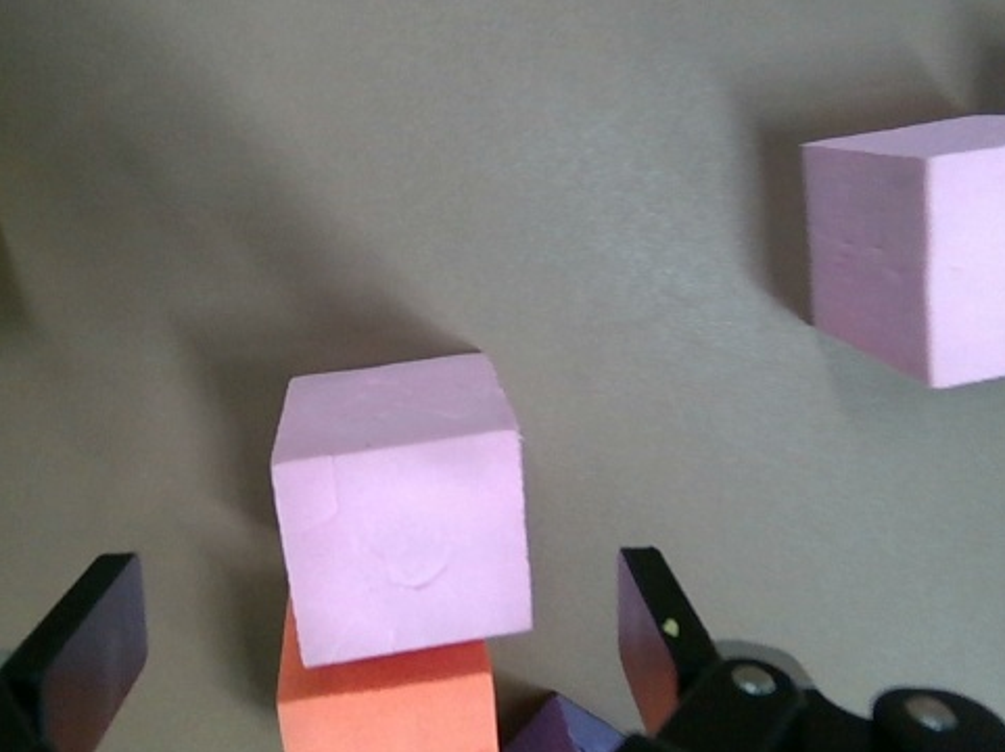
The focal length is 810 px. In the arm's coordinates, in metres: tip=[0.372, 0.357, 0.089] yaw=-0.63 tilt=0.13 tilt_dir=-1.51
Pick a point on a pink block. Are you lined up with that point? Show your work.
Pink block: pixel (400, 456)
Where the gripper would land: (377, 474)
Gap right in the picture ≈ 0.006 m
Gap up in the picture ≈ 0.005 m
Picture right, in the arm's axes = (cos(yaw), sin(yaw)) = (cos(-0.63), sin(-0.63)) = (0.808, -0.589)
Picture up, in the arm's axes = (-sin(yaw), cos(yaw)) = (0.589, 0.808)
Move = gap right × picture right + gap up × picture up = 0.006 × (0.808, -0.589) + 0.005 × (0.589, 0.808) = (0.008, 0.001) m
Goal = tip + move = (0.372, 0.357) + (0.008, 0.001) = (0.380, 0.358) m
Length of the move = √(0.008² + 0.001²) = 0.008 m
Lined up (within 0.02 m)? 0.008 < 0.02, so yes
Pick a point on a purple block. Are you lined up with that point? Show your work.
Purple block: pixel (563, 734)
Where the gripper would land: (377, 474)
Gap right in the picture ≈ 0.062 m
Gap up in the picture ≈ -0.123 m
Picture right, in the arm's axes = (cos(yaw), sin(yaw)) = (cos(-0.63), sin(-0.63)) = (0.808, -0.589)
Picture up, in the arm's axes = (-sin(yaw), cos(yaw)) = (0.589, 0.808)
Move = gap right × picture right + gap up × picture up = 0.062 × (0.808, -0.589) + (-0.123) × (0.589, 0.808) = (-0.022, -0.136) m
Goal = tip + move = (0.372, 0.357) + (-0.022, -0.136) = (0.350, 0.221) m
Length of the move = √((-0.022)² + (-0.136)²) = 0.138 m
Lined up (within 0.02 m)? 0.138 ≥ 0.02, so no
